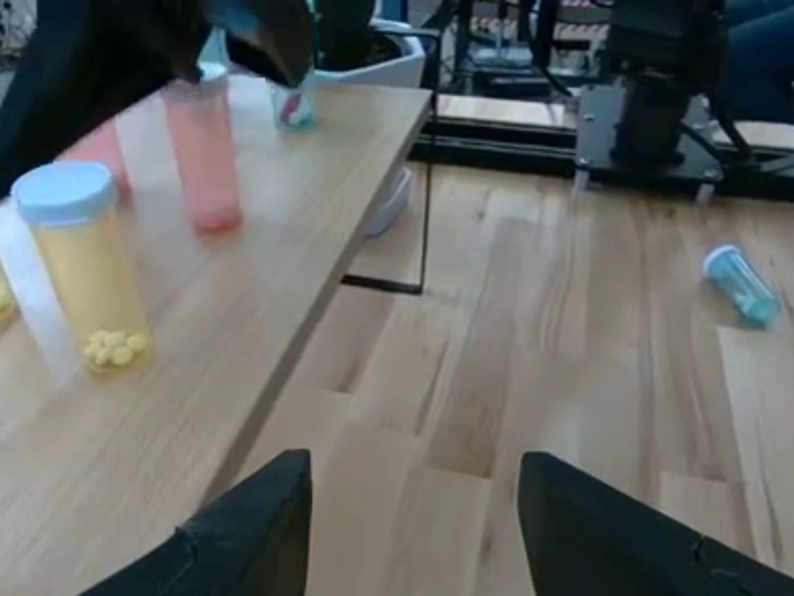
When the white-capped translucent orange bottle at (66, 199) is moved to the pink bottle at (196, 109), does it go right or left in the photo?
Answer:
Right.
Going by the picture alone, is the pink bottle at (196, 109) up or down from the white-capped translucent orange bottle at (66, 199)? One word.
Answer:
Up.
